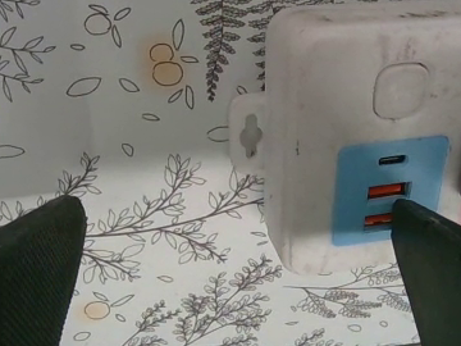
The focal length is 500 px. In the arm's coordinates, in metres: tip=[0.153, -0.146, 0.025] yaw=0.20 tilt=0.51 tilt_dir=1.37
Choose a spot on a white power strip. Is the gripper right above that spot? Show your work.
White power strip: at (406, 73)
Going straight down, the gripper lands at: (223, 175)
Offset right in the picture ≈ 0.043 m
Offset up in the picture ≈ 0.041 m
Picture right, in the arm's axes = (cos(yaw), sin(yaw)) = (cos(0.20), sin(0.20)) = (0.980, 0.199)
Picture up, in the arm's axes = (-sin(yaw), cos(yaw)) = (-0.199, 0.980)
Move = offset right · picture right + offset up · picture up = 0.043 · (0.980, 0.199) + 0.041 · (-0.199, 0.980) = (0.034, 0.049) m
New position = tip + move = (0.153, -0.146) + (0.034, 0.049) = (0.187, -0.097) m
Distance to move = √(0.034² + 0.049²) = 0.060 m
Lined up (within 0.02 m)? 0.060 ≥ 0.02, so no
